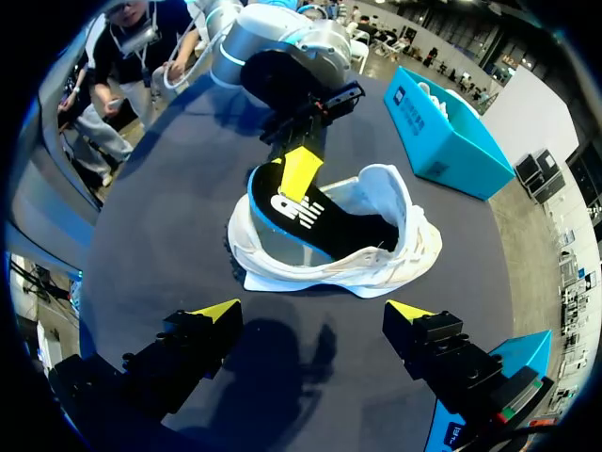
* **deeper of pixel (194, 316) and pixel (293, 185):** pixel (293, 185)
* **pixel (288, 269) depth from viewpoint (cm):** 16.6
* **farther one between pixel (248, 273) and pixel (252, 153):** pixel (252, 153)
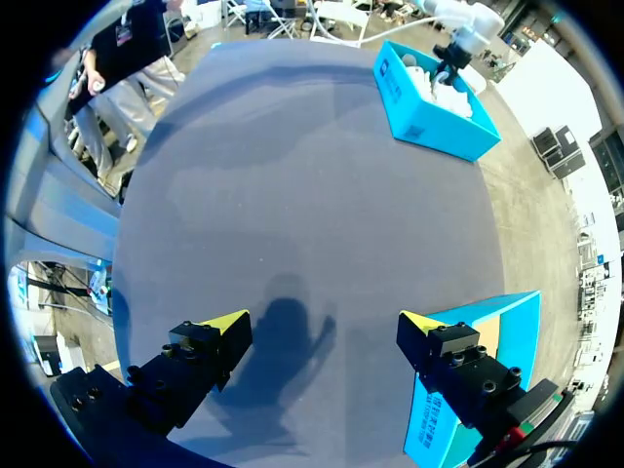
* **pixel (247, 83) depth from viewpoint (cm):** 42.4
